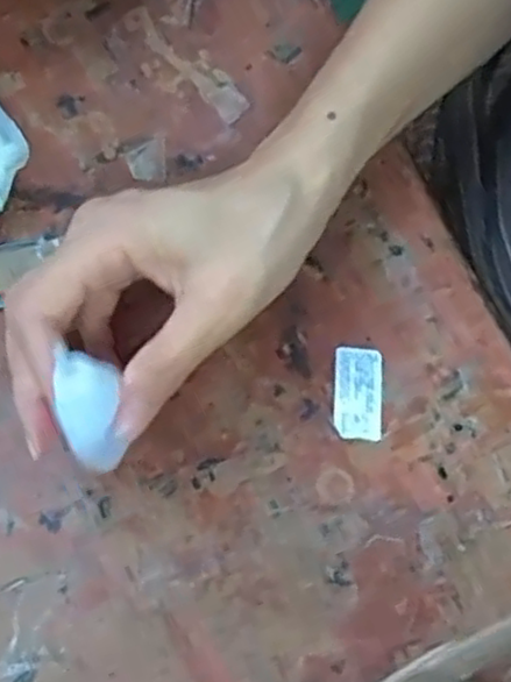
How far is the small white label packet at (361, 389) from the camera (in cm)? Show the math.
Endpoints: (359, 347), (357, 441)
Physical size ≈ 4.1 cm
Size in pixels = √((359 - 357)² + (441 - 347)²) = 94 px
Focal length ≈ 790 px
Distance = focal length × physical size / size in pixels = 790 × 4.1 / 94 = 34.5 cm
